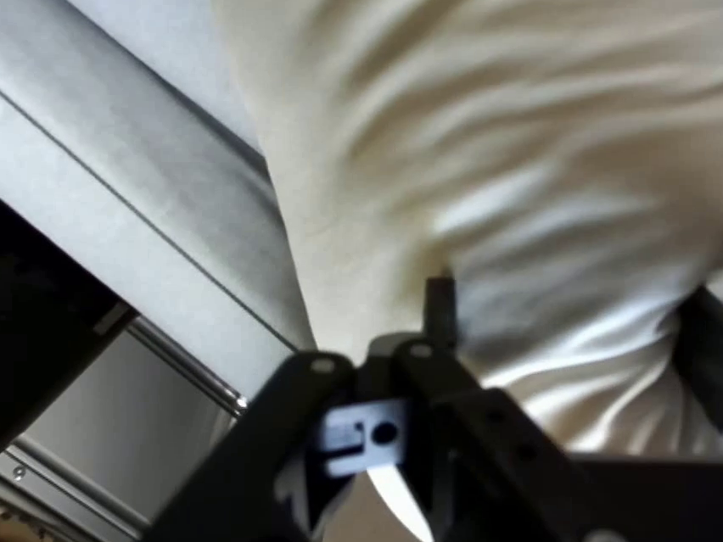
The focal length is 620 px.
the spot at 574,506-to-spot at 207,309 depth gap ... 0.564 m.
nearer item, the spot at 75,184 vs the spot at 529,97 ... The spot at 529,97.
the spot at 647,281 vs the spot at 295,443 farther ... The spot at 647,281.
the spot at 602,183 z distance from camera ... 0.137 m.
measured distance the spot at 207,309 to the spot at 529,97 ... 0.534 m.
